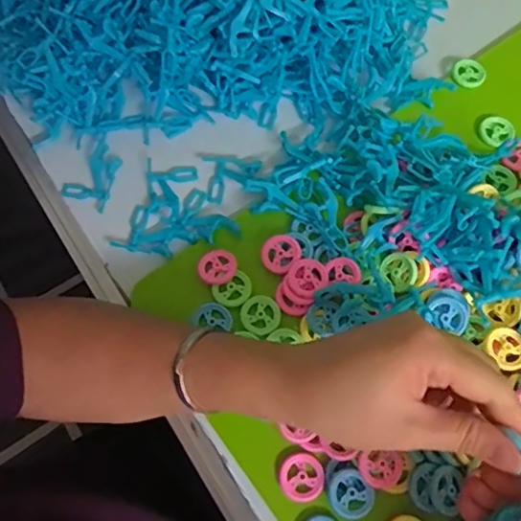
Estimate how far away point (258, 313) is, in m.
0.419
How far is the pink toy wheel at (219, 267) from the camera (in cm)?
43.5
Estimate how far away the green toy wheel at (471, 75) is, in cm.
51.1
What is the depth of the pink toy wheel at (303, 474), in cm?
36.7
